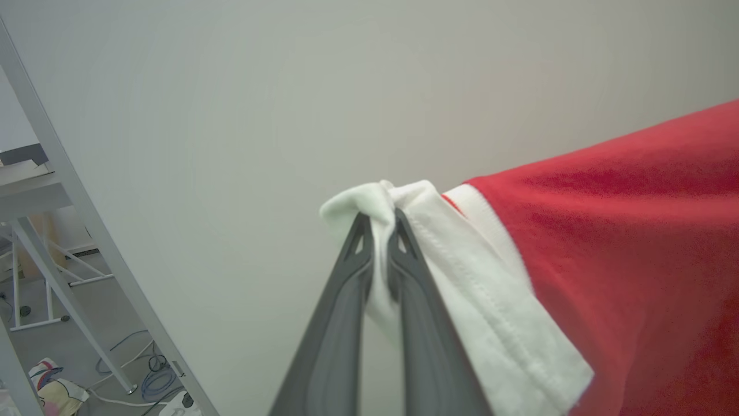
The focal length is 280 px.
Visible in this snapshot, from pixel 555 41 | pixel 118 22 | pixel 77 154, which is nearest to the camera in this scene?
pixel 118 22

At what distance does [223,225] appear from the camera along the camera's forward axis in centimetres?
36.5

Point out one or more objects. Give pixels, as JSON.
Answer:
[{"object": "garment", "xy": [629, 243]}]

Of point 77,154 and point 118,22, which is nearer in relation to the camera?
point 118,22

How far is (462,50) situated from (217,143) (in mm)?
307

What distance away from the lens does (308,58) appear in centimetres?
30.9

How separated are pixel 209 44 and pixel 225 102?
5.9 centimetres

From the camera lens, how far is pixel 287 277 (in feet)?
1.344

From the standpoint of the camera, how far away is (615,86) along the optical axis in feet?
1.221

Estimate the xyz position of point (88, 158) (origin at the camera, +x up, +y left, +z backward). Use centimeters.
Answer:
(4.7, 31.9, -30.9)

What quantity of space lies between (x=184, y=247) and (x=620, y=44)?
0.638 metres

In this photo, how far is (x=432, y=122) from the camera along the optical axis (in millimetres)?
352

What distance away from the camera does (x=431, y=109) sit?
0.346 m

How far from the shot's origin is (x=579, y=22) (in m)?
0.344

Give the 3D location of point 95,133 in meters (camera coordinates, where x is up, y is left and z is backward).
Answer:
(0.073, 0.301, -0.300)

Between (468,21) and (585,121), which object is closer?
(468,21)

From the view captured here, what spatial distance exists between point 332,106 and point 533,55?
0.848ft

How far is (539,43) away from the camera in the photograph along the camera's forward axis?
34.3cm
